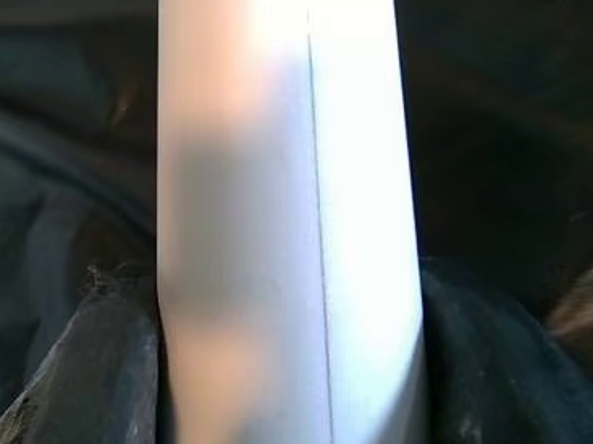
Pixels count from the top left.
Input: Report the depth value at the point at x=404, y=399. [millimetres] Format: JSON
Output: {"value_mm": 75}
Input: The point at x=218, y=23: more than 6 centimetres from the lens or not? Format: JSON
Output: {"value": true}
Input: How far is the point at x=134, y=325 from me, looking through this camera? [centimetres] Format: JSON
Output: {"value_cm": 7.5}
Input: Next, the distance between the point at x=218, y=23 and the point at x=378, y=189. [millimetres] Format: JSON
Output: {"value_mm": 30}
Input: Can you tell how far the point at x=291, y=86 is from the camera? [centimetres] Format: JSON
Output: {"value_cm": 8.1}
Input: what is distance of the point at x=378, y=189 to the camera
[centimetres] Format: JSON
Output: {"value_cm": 8.2}
